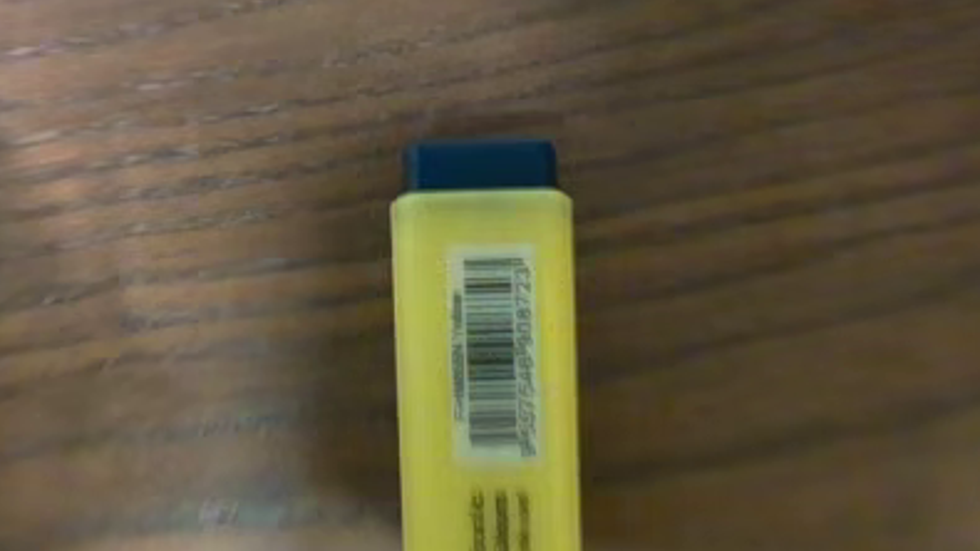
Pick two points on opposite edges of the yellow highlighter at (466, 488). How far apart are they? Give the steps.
Physical size ≈ 2.4 cm
Edge pixels: (402, 490), (575, 485)
Size in the image = √((575 − 402)² + (490 − 485)²) = 173 px
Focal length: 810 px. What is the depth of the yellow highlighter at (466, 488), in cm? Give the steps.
Distance = focal length × physical size ÷ size in the image = 810 × 2.4 ÷ 173 = 11.2 cm
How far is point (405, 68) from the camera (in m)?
0.124
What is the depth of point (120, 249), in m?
0.125
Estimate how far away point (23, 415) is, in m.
0.125
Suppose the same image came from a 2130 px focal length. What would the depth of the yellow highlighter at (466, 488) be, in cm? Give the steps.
Distance = focal length × physical size ÷ size in the image = 2130 × 2.4 ÷ 173 = 29.5 cm
